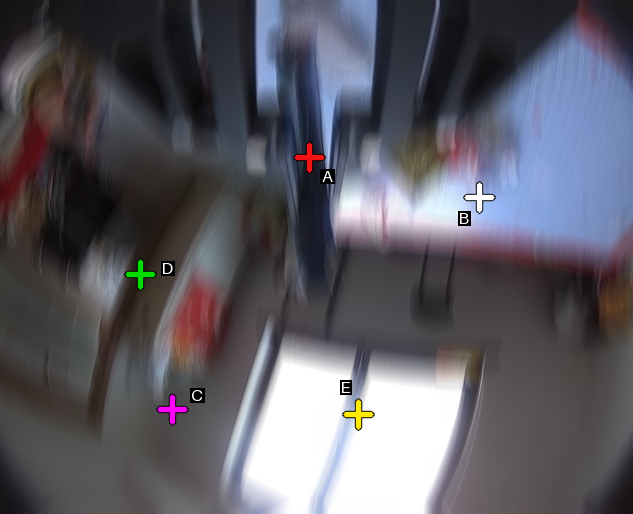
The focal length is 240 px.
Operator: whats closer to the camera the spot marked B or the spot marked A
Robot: The spot marked A is closer.
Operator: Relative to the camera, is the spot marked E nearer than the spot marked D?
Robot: yes
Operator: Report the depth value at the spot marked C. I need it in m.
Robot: About 1.53 m from the camera.
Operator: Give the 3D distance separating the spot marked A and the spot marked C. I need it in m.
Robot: Around 2.30 m, point to point.
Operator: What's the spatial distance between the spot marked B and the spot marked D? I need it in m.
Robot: 2.11 m
